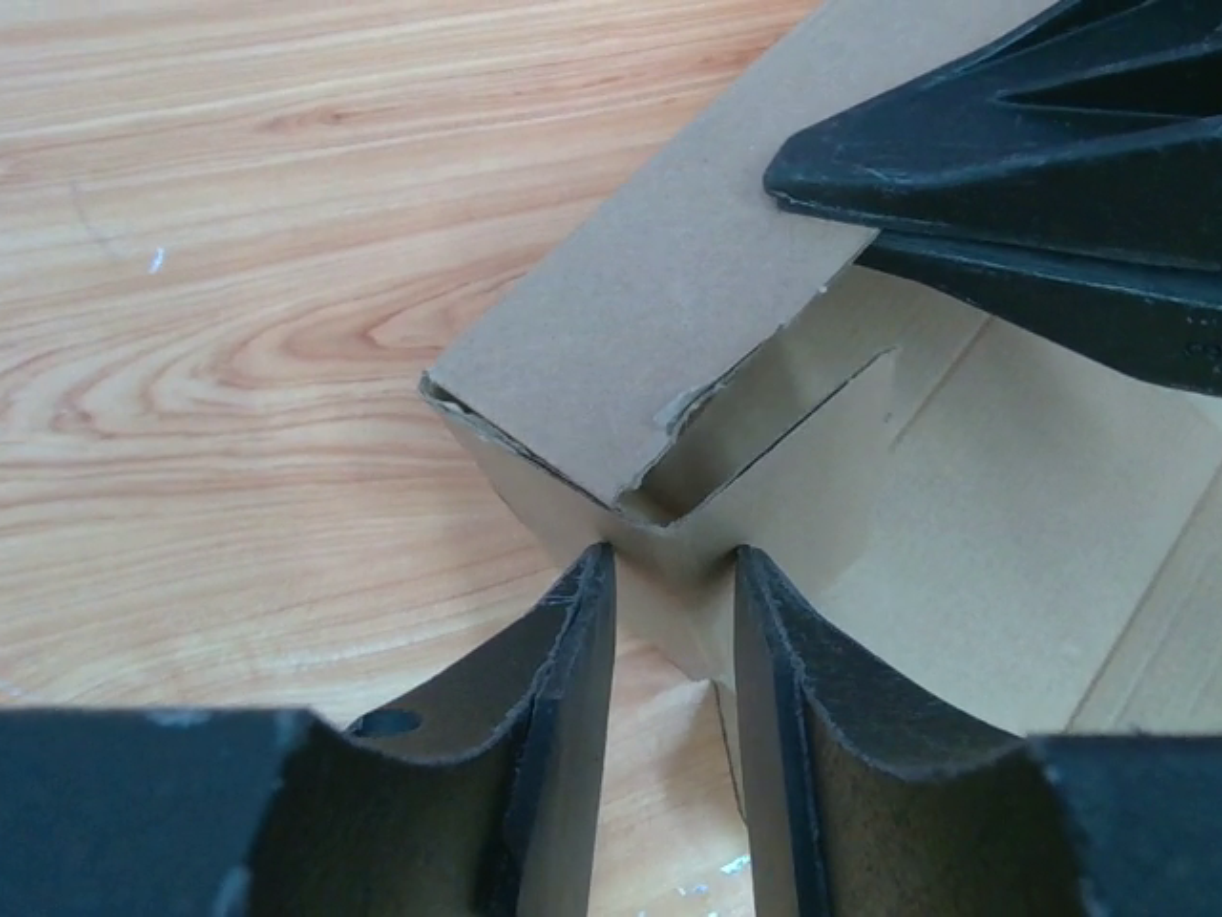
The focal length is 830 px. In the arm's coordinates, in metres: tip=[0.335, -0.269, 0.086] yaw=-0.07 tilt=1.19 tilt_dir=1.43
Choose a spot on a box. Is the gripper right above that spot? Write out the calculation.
Box: at (1018, 583)
Where the gripper would land: (673, 563)
Gap right in the image ≈ 0.118 m
Gap up in the image ≈ 0.012 m, after correcting for the viewing angle (in raw pixels, the point is below the landing spot)
Image right, in the arm's axes = (cos(yaw), sin(yaw)) = (cos(-0.07), sin(-0.07)) = (0.998, -0.070)
Image up, in the arm's axes = (-sin(yaw), cos(yaw)) = (0.070, 0.998)
Move = gap right · image right + gap up · image up = 0.118 · (0.998, -0.070) + 0.012 · (0.070, 0.998) = (0.119, 0.004) m
Goal = tip + move = (0.335, -0.269) + (0.119, 0.004) = (0.454, -0.265) m
Length of the move = √(0.119² + 0.004²) = 0.119 m
Lined up (within 0.02 m)? 0.119 ≥ 0.02, so no
